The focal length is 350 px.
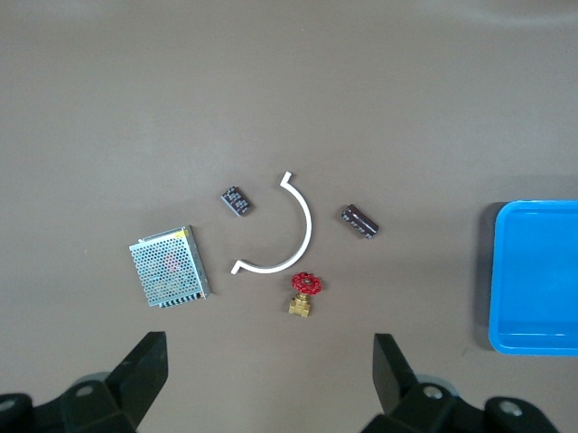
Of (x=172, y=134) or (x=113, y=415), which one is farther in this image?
(x=172, y=134)

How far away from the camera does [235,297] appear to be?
63.3 cm

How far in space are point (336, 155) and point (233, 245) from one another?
9.42 inches

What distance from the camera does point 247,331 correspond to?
0.639 metres

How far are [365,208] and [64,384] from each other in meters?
0.656

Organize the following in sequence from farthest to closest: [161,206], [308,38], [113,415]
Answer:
[161,206]
[308,38]
[113,415]

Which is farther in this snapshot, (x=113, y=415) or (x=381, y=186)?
(x=381, y=186)

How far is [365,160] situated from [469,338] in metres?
0.372

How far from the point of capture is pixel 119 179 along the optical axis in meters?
0.617

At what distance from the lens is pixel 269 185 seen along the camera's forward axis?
23.96 inches

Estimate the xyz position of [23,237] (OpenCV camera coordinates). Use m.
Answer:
(-0.490, 0.032, 0.634)

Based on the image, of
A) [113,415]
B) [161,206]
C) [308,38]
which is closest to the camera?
[113,415]

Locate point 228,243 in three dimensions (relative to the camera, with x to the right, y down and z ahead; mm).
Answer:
(-112, 40, 622)

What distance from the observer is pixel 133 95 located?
1.969ft

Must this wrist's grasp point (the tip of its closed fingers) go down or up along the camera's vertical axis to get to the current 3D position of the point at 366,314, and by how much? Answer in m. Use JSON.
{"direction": "down", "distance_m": 0.107}

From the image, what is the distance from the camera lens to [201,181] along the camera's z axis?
61.2 cm

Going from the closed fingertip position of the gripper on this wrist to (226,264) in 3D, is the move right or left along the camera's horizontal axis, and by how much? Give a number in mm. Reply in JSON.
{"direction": "left", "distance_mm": 107}

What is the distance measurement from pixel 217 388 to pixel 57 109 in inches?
22.80

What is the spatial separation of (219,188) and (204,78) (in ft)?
0.623

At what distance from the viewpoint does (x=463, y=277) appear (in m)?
0.614

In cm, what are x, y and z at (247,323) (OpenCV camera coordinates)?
(-8.2, 18.8, 63.7)

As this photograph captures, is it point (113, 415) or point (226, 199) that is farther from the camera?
point (226, 199)

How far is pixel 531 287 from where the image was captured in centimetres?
60.9

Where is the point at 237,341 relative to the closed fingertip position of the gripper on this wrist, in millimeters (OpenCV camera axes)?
(-90, 161, 478)

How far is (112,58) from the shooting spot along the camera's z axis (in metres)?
0.595

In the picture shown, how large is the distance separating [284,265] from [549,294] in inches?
18.42

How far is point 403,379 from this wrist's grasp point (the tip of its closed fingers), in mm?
69
